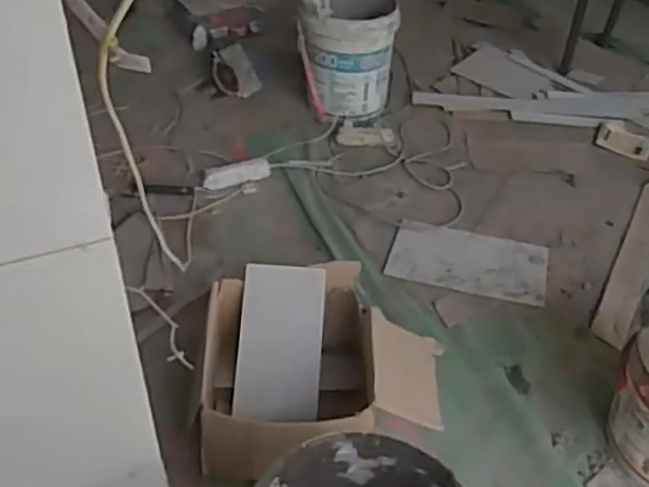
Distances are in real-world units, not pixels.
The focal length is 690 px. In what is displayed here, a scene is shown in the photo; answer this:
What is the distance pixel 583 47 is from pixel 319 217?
1.421 m

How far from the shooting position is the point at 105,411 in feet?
3.066

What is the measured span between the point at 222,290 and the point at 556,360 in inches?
29.32

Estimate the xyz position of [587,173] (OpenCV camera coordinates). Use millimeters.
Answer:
(819, -217, 2050)

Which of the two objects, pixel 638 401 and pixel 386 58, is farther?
pixel 386 58

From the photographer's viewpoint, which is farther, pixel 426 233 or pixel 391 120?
pixel 391 120

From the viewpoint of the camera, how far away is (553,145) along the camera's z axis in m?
2.165

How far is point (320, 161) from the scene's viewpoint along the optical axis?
208.1 cm

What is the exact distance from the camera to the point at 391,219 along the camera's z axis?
1.871m

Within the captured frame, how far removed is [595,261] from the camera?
1.775 m

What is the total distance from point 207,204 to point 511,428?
3.322 ft

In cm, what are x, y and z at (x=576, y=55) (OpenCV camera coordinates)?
(100.0, -74.5, 258.8)

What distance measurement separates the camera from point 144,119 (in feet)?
7.152

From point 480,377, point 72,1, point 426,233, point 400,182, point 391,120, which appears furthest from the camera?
point 391,120

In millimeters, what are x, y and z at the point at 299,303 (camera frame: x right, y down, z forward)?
(-45, 119, 1434)

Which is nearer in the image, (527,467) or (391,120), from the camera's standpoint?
(527,467)

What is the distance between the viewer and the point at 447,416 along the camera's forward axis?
4.634 ft

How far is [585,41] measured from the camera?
8.433 feet

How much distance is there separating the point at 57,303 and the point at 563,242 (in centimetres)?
137.9

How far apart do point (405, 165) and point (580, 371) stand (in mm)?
863

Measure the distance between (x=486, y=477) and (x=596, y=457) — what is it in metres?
0.229

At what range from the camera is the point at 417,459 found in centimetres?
97.4

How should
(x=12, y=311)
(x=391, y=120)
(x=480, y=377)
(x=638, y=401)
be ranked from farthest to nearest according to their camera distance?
(x=391, y=120) → (x=480, y=377) → (x=638, y=401) → (x=12, y=311)
